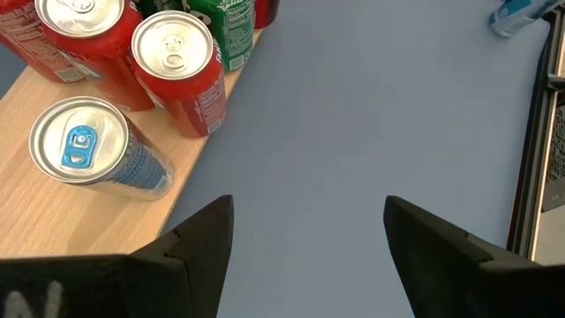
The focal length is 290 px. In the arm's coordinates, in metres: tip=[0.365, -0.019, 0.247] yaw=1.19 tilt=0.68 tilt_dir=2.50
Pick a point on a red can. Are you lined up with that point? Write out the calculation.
Red can: at (175, 49)
Going straight down, the gripper lands at: (254, 233)
Error right in the image: about -0.074 m
Error up in the image: about 0.116 m
Image right, in the arm's axes = (cos(yaw), sin(yaw)) = (cos(1.19), sin(1.19)) = (0.372, 0.928)
Image up, in the arm's axes = (-sin(yaw), cos(yaw)) = (-0.928, 0.372)
Move = error right * image right + error up * image up = -0.074 * (0.372, 0.928) + 0.116 * (-0.928, 0.372) = (-0.135, -0.026) m
New position = tip + move = (0.365, -0.019) + (-0.135, -0.026) = (0.230, -0.045) m
Length of the move = sqrt((-0.135)^2 + (-0.026)^2) = 0.137 m
Lined up (within 0.02 m)? 0.137 >= 0.02, so no
